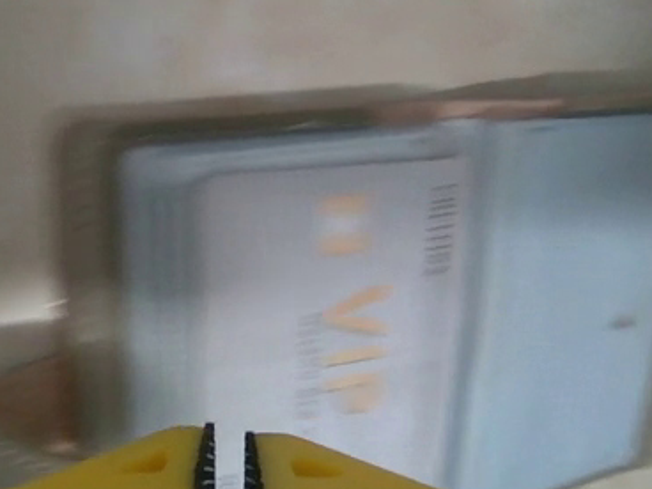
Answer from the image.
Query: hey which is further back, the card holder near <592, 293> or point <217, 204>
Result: The card holder near <592, 293> lies farther out.
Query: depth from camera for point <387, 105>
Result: Roughly 13.8 centimeters from the viewpoint.
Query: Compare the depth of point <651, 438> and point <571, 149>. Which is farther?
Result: Farther: point <651, 438>
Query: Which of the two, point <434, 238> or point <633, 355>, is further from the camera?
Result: Point <633, 355> is further.
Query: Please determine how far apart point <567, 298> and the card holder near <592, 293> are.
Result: approx 0.8 centimeters
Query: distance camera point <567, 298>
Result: I'd say 16.7 centimeters.
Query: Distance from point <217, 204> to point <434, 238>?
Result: It's about 4.7 centimeters.
